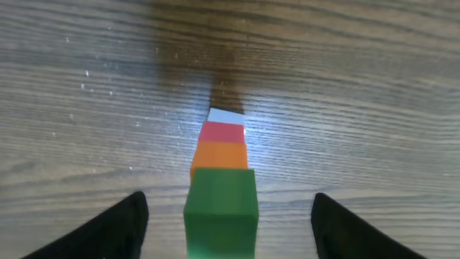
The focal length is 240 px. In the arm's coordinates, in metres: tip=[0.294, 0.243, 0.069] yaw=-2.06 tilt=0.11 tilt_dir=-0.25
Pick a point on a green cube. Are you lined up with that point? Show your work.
Green cube: pixel (221, 205)
Where the gripper would land: (229, 204)
Gap right in the image ≈ -0.003 m
Gap up in the image ≈ 0.006 m
Image right, in the arm's axes = (cos(yaw), sin(yaw)) = (cos(-2.06), sin(-2.06)) = (-0.470, -0.883)
Image up, in the arm's axes = (-sin(yaw), cos(yaw)) = (0.883, -0.470)
Move = gap right × image right + gap up × image up = -0.003 × (-0.470, -0.883) + 0.006 × (0.883, -0.470) = (0.007, 0.000) m
Goal = tip + move = (0.294, 0.243) + (0.007, 0.000) = (0.301, 0.243) m
Length of the move = √(0.007² + 0.000²) = 0.007 m
Lined up (within 0.02 m)? 0.007 < 0.02, so yes
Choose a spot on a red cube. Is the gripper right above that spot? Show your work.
Red cube: pixel (223, 133)
Where the gripper would land: (229, 204)
Gap right in the image ≈ -0.006 m
Gap up in the image ≈ 0.013 m
Image right, in the arm's axes = (cos(yaw), sin(yaw)) = (cos(-2.06), sin(-2.06)) = (-0.470, -0.883)
Image up, in the arm's axes = (-sin(yaw), cos(yaw)) = (0.883, -0.470)
Move = gap right × image right + gap up × image up = -0.006 × (-0.470, -0.883) + 0.013 × (0.883, -0.470) = (0.014, -0.001) m
Goal = tip + move = (0.294, 0.243) + (0.014, -0.001) = (0.308, 0.242) m
Length of the move = √(0.014² + (-0.001)²) = 0.014 m
Lined up (within 0.02 m)? 0.014 < 0.02, so yes
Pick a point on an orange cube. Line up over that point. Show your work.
Orange cube: pixel (221, 155)
Where the gripper would land: (229, 204)
Gap right in the image ≈ -0.005 m
Gap up in the image ≈ 0.010 m
Image right, in the arm's axes = (cos(yaw), sin(yaw)) = (cos(-2.06), sin(-2.06)) = (-0.470, -0.883)
Image up, in the arm's axes = (-sin(yaw), cos(yaw)) = (0.883, -0.470)
Move = gap right × image right + gap up × image up = -0.005 × (-0.470, -0.883) + 0.010 × (0.883, -0.470) = (0.011, 0.000) m
Goal = tip + move = (0.294, 0.243) + (0.011, 0.000) = (0.305, 0.243) m
Length of the move = √(0.011² + 0.000²) = 0.011 m
Lined up before moving (within 0.02 m)? 0.011 < 0.02, so yes
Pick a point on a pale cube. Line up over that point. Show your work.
Pale cube: pixel (226, 116)
Where the gripper would land: (229, 204)
Gap right in the image ≈ -0.005 m
Gap up in the image ≈ 0.012 m
Image right, in the arm's axes = (cos(yaw), sin(yaw)) = (cos(-2.06), sin(-2.06)) = (-0.470, -0.883)
Image up, in the arm's axes = (-sin(yaw), cos(yaw)) = (0.883, -0.470)
Move = gap right × image right + gap up × image up = -0.005 × (-0.470, -0.883) + 0.012 × (0.883, -0.470) = (0.013, -0.001) m
Goal = tip + move = (0.294, 0.243) + (0.013, -0.001) = (0.307, 0.242) m
Length of the move = √(0.013² + (-0.001)²) = 0.013 m
Lined up before moving (within 0.02 m)? 0.013 < 0.02, so yes
